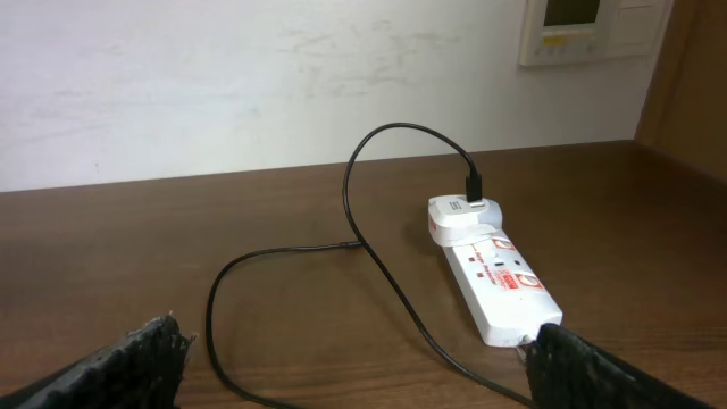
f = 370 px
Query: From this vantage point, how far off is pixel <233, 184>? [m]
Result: 0.577 m.
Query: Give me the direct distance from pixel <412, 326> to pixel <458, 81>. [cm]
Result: Just about 41.3 cm.
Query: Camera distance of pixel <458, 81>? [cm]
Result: Looks like 57.9 cm.
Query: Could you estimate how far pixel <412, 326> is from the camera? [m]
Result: I'd say 0.315 m.
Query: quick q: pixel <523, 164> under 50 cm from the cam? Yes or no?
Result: no
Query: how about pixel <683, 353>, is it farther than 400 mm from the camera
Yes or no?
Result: no
